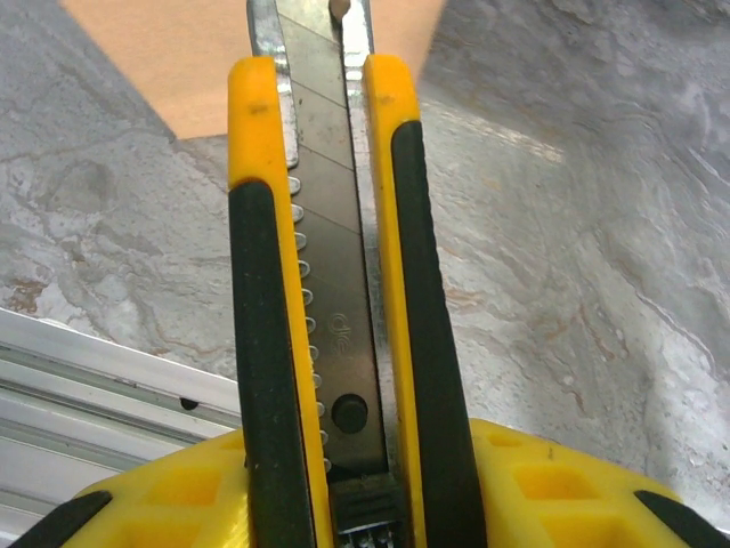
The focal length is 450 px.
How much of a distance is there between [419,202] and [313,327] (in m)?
0.028

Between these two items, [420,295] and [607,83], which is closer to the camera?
[420,295]

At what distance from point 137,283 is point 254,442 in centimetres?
20.1

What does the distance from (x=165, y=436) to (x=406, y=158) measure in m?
0.219

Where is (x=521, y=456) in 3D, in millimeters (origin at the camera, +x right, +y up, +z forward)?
(25, -29, 72)

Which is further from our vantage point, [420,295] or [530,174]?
[530,174]

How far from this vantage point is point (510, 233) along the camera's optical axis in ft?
0.840

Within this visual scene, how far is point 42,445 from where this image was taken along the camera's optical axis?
0.731 ft

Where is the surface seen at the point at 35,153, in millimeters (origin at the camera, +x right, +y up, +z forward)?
(-177, 65, 236)

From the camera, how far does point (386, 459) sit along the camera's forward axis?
0.078 metres

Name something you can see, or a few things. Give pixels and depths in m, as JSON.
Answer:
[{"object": "utility knife", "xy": [331, 285], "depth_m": 0.079}]

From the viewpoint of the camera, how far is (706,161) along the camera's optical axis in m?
0.273

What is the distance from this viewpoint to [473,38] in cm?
26.8

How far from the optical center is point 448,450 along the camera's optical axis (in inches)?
2.61

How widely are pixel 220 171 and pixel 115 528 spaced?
0.213m

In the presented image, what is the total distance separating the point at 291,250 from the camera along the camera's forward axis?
67mm

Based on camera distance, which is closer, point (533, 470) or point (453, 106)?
point (533, 470)

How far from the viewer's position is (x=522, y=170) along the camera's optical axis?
10.28 inches
